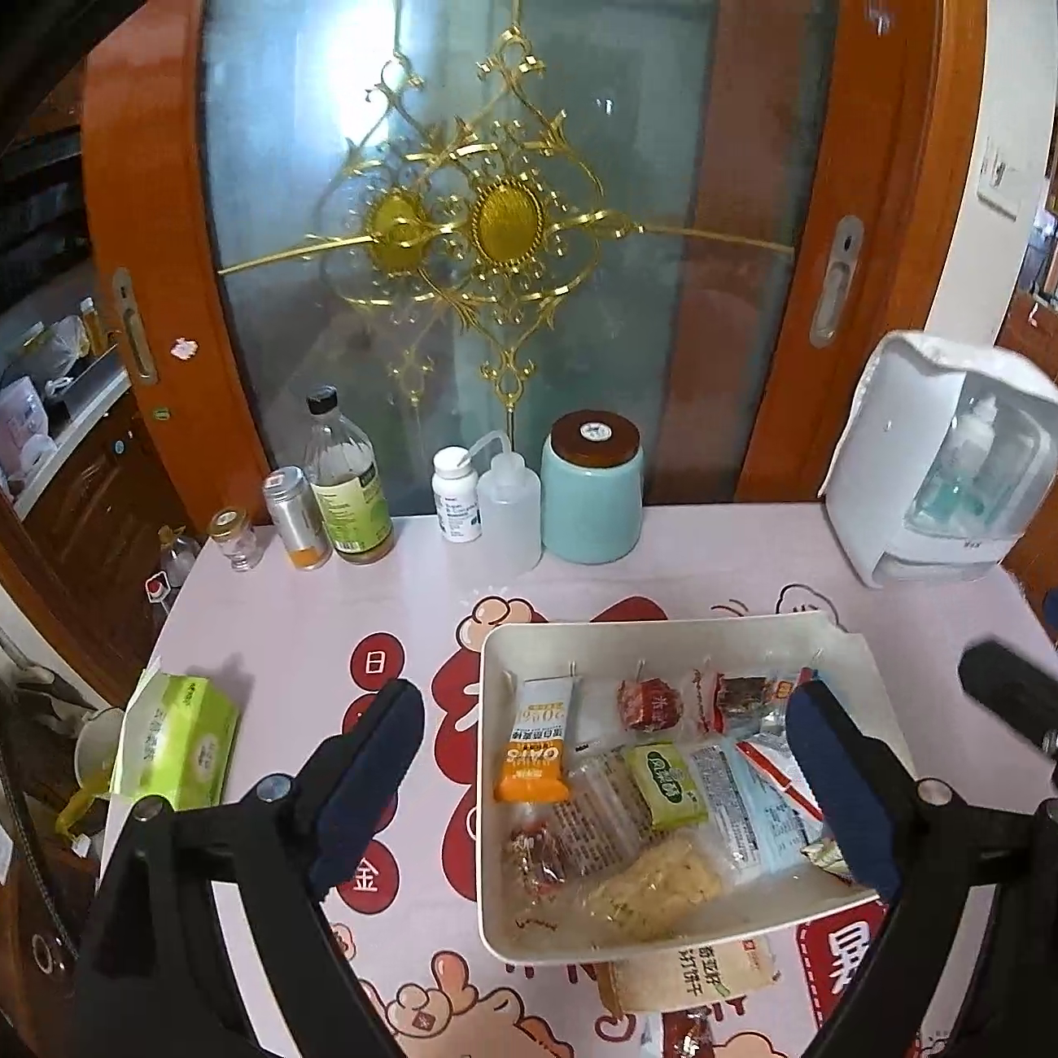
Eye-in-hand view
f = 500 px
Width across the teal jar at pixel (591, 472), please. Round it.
About 10 centimetres
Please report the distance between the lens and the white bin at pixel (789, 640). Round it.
About 42 centimetres
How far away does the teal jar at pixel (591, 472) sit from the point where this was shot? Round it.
About 45 centimetres
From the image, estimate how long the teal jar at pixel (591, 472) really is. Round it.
About 16 centimetres
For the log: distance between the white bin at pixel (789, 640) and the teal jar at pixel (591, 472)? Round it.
About 24 centimetres
